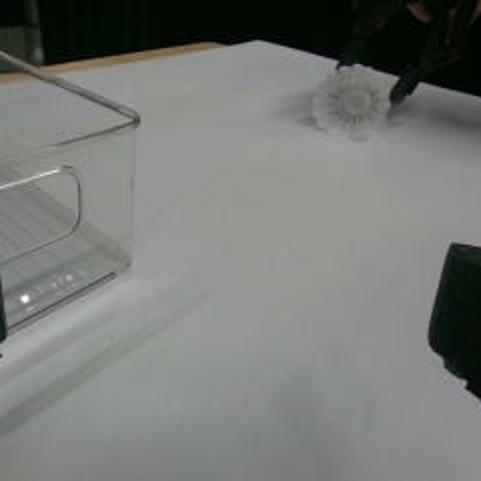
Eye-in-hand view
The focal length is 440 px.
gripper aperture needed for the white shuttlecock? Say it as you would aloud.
seven centimetres
